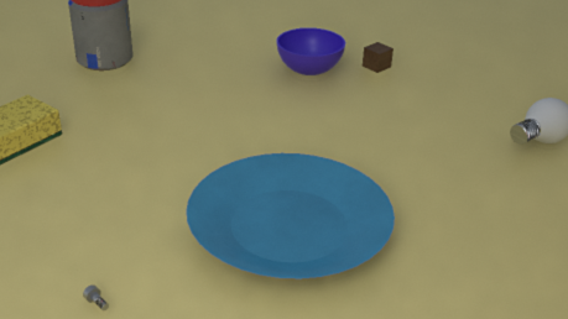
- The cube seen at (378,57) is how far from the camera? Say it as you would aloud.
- one hundred eight centimetres
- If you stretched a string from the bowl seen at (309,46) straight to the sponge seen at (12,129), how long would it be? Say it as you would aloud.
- forty-six centimetres
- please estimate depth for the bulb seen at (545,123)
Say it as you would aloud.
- ninety-one centimetres
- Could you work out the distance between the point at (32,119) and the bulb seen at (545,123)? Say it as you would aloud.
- sixty-one centimetres
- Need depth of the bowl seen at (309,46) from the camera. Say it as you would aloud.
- one hundred thirteen centimetres
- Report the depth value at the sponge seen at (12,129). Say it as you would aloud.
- eighty-six centimetres
